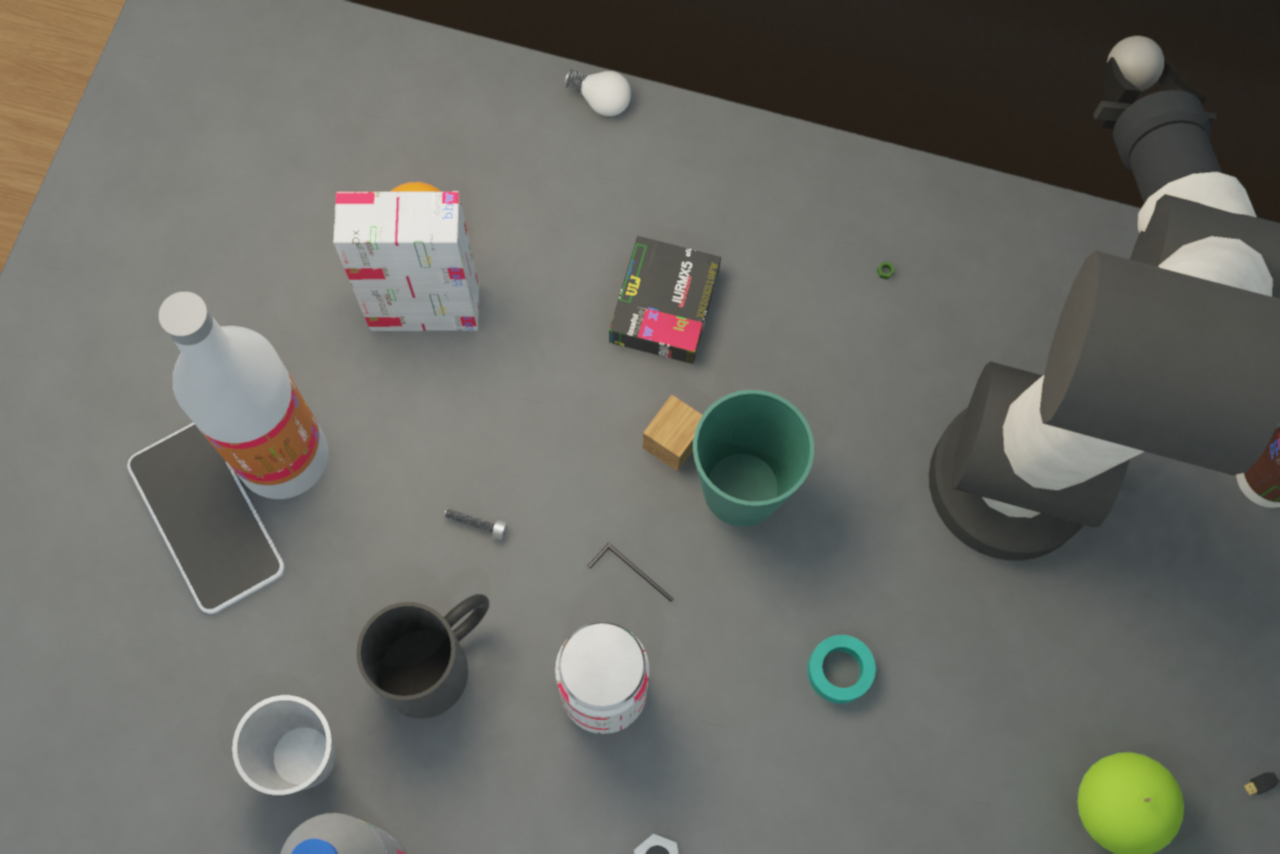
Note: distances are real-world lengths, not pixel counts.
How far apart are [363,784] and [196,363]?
0.364m

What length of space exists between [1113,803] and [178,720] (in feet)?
2.319

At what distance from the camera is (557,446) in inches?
49.78

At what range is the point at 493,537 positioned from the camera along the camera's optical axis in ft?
4.039

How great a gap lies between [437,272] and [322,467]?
0.640 feet

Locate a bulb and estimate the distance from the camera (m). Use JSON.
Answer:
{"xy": [601, 90], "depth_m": 1.328}

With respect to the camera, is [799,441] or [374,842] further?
[799,441]

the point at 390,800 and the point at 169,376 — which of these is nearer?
the point at 390,800

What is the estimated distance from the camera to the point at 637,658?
1085mm

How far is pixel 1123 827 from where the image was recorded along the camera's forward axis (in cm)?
111.4

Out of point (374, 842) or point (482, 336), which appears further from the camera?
point (482, 336)

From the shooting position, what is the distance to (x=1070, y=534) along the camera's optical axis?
121.2 cm

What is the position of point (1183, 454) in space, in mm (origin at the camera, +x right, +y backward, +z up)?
(297, -841, -15)

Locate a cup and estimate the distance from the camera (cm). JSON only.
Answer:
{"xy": [283, 746], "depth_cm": 118.2}

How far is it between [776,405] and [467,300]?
0.265m

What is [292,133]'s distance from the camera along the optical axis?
1352 millimetres

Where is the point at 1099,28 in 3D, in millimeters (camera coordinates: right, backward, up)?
(396, -1324, 343)

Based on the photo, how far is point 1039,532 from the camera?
47.66 inches

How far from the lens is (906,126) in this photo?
1557mm
